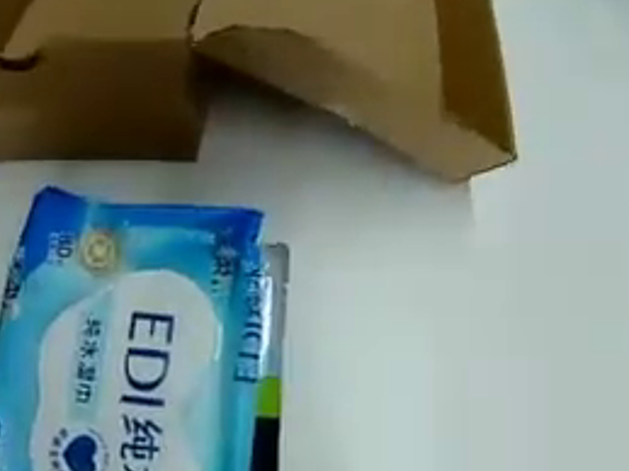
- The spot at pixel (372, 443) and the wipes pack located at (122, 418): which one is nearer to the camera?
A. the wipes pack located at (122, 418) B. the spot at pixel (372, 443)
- A
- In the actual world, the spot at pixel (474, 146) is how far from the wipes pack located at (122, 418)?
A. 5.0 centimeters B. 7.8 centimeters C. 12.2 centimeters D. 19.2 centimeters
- D
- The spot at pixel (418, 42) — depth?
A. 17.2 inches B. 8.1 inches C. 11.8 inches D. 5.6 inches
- C
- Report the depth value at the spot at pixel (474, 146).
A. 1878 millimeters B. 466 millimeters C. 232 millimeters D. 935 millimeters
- C
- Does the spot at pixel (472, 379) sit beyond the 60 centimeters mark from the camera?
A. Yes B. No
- B
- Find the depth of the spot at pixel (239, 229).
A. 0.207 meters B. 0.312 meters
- A
